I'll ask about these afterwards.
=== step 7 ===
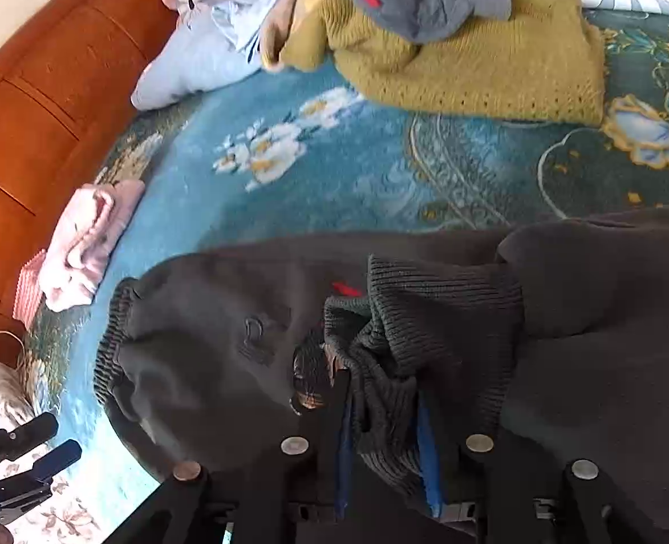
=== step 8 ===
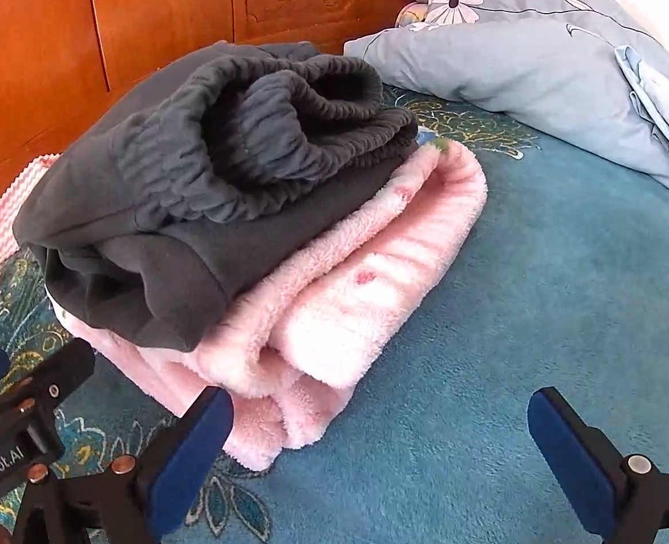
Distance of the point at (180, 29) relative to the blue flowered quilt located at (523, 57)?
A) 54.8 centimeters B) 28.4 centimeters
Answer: A) 54.8 centimeters
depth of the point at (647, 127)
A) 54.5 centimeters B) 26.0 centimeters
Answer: B) 26.0 centimeters
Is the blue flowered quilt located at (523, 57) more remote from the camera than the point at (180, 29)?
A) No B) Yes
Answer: A) No
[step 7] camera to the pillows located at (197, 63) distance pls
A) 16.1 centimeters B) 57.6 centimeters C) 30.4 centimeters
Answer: B) 57.6 centimeters
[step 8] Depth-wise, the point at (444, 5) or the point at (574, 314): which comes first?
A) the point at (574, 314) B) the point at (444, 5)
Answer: A) the point at (574, 314)
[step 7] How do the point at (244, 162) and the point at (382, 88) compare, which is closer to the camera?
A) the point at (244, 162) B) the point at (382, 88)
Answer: B) the point at (382, 88)
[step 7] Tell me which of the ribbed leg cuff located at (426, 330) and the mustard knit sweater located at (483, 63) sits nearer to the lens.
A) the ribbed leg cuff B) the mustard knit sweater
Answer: A) the ribbed leg cuff
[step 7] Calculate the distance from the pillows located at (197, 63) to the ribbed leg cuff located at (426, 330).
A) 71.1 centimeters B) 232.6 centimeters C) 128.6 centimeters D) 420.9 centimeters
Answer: A) 71.1 centimeters
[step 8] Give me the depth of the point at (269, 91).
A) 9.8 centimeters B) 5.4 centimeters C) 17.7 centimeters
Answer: A) 9.8 centimeters
